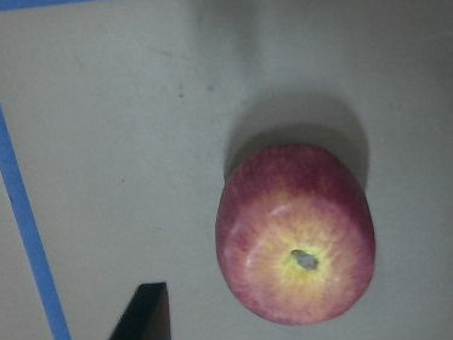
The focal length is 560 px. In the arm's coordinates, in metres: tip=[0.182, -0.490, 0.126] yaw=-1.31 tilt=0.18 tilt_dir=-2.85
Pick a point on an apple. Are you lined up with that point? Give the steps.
Apple: at (294, 228)
Going straight down, the gripper lands at: (321, 167)
Offset right in the picture ≈ -0.012 m
Offset up in the picture ≈ -0.018 m
Picture right, in the arm's axes = (cos(yaw), sin(yaw)) = (cos(-1.31), sin(-1.31)) = (0.258, -0.966)
Picture up, in the arm's axes = (-sin(yaw), cos(yaw)) = (0.966, 0.258)
Move = offset right * picture right + offset up * picture up = -0.012 * (0.258, -0.966) + (-0.018) * (0.966, 0.258) = (-0.020, 0.007) m
Target = tip + move = (0.182, -0.490) + (-0.020, 0.007) = (0.162, -0.483) m
Distance to move = sqrt((-0.020)^2 + 0.007^2) = 0.021 m
Lined up (within 0.02 m)? 0.021 >= 0.02, so no
